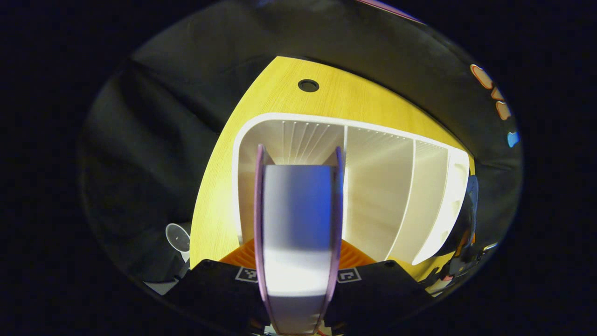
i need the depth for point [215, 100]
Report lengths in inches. 14.8 in.
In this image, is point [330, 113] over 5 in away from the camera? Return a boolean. True
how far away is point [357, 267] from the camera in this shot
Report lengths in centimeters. 7.0 cm.
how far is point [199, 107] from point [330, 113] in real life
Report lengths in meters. 0.421 m.
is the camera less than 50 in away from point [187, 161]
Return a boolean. True
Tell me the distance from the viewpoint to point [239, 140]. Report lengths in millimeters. 102 mm.
